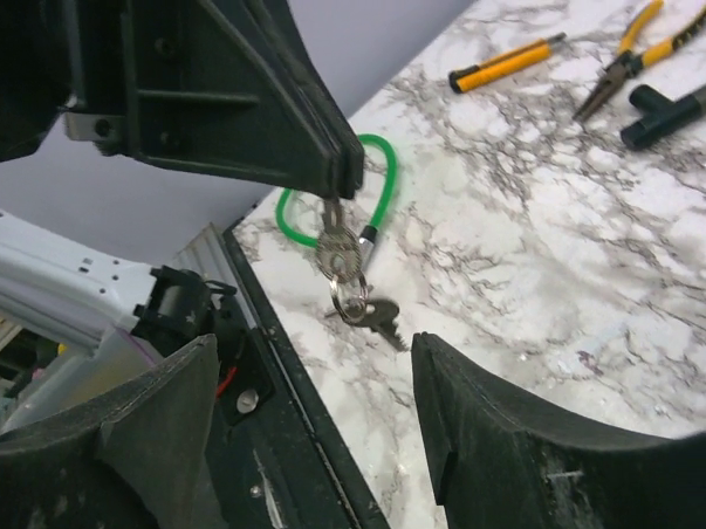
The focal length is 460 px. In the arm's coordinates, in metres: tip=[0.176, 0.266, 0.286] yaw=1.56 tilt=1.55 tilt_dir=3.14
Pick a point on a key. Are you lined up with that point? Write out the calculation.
Key: pixel (337, 246)
Spot straight below the gripper: (522, 511)
Gap right in the image ≈ 0.018 m (measured in the arm's xy plane; from this camera angle, the point appears left of the landing spot)
Gap up in the image ≈ 0.022 m
Image right, in the arm's axes = (cos(yaw), sin(yaw)) = (cos(1.56), sin(1.56)) = (0.011, 1.000)
Image up, in the arm's axes = (-sin(yaw), cos(yaw)) = (-1.000, 0.011)
Move = gap right × image right + gap up × image up = 0.018 × (0.011, 1.000) + 0.022 × (-1.000, 0.011) = (-0.022, 0.018) m
Goal = tip + move = (0.176, 0.266) + (-0.022, 0.018) = (0.154, 0.284) m
Distance to move = √((-0.022)² + 0.018²) = 0.028 m
Lined up (within 0.02 m)? 0.028 ≥ 0.02, so no
